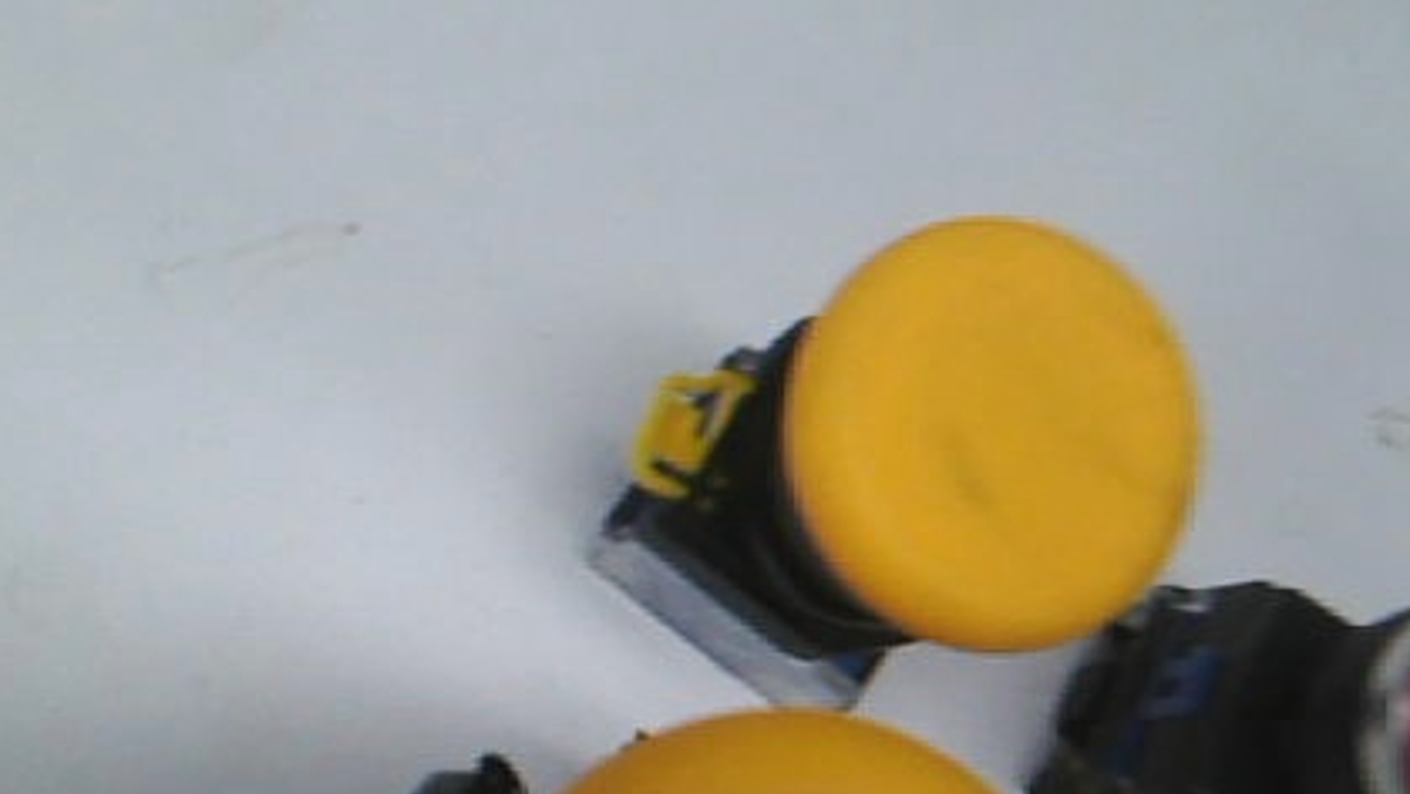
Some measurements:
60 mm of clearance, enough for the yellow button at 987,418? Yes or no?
yes
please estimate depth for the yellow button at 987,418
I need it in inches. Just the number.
5.5
